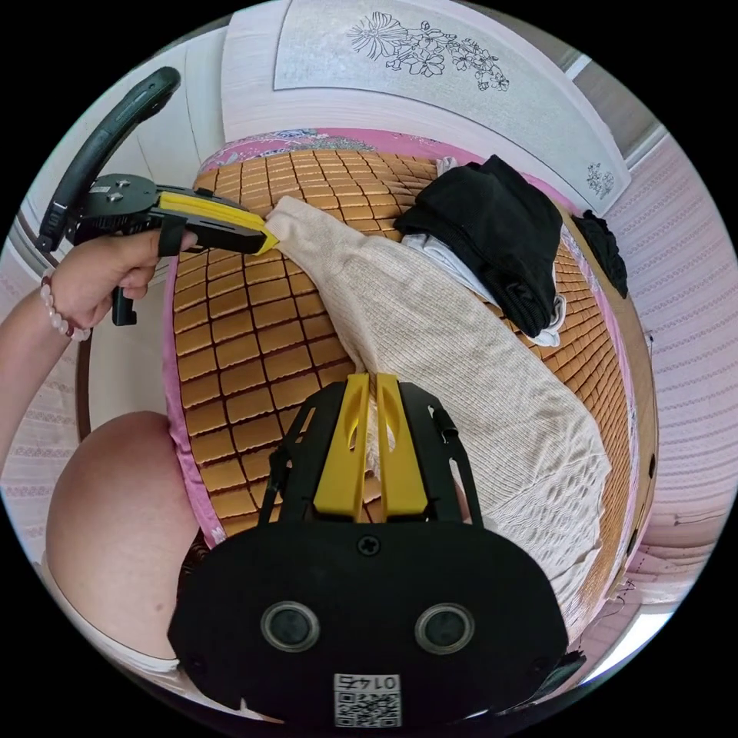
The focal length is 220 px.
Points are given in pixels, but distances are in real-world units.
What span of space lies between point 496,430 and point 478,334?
0.316ft

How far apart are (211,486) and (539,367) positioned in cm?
34.9

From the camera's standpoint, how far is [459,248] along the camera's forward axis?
19.3 centimetres

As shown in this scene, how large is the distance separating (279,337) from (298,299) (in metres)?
0.038

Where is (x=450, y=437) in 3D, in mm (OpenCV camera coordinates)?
(31, 24, 80)

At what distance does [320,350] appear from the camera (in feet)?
0.554

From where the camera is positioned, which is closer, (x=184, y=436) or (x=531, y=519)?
(x=184, y=436)

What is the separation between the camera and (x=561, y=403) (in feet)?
0.689

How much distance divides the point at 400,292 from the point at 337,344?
76 millimetres

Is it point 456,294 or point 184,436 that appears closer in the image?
point 184,436

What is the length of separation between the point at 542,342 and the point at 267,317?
0.312 meters

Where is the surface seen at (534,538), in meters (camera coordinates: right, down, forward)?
(0.208, 0.205, 0.176)

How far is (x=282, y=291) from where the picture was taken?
6.69 inches

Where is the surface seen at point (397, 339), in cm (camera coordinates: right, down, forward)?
(2.2, -3.1, 17.8)

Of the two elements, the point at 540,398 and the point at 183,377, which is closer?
the point at 183,377

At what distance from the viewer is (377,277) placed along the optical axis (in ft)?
0.610

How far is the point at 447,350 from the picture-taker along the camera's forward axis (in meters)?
0.187

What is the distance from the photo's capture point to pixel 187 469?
12.6 centimetres

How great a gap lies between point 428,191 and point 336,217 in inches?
4.32

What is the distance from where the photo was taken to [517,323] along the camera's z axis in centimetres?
20.8

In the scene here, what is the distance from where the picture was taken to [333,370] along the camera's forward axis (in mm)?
168
